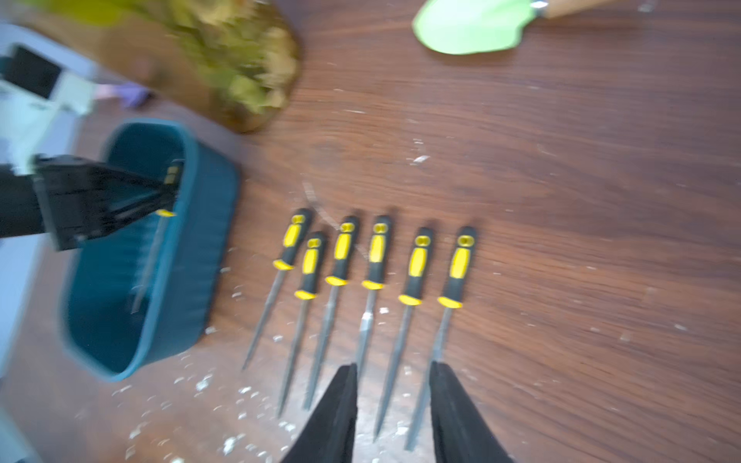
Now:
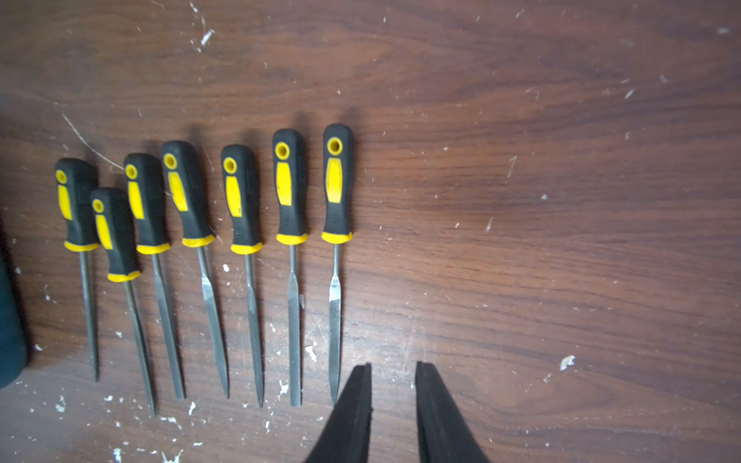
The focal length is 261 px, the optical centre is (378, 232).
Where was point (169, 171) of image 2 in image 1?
[376, 234]
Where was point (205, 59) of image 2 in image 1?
[414, 170]
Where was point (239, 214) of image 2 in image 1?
[416, 274]
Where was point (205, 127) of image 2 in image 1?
[402, 210]
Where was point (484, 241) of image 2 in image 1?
[622, 351]
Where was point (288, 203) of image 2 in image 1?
[459, 276]
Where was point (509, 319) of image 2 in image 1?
[645, 434]
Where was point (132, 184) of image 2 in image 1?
[344, 235]
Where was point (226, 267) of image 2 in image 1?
[383, 310]
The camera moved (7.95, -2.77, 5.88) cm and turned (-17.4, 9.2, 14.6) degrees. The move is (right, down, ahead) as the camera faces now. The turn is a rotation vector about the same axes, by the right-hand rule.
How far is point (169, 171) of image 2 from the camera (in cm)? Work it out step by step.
Match in image 1: (376, 234)
Lens distortion: small
With the camera's turn undone = (376, 234) rotated by (17.4, -9.2, -14.6) degrees = (323, 159)
Disparity in x = 323 − 169 = 154 px
Pixels from centre = 323 − 378 = -55 px
Depth = (focal length × move right − pixels from centre × move ahead) / disparity = (261 × 7.95 − (-55) × 5.88) / 154 = (2074.95 − (-323.4)) / 154 = 2398.35 / 154 = 15.6 cm
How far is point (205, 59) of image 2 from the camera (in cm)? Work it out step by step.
Match in image 1: (414, 170)
Lens distortion: small, but non-square pixels can throw off triangulation
Depth ≈ 16.0 cm
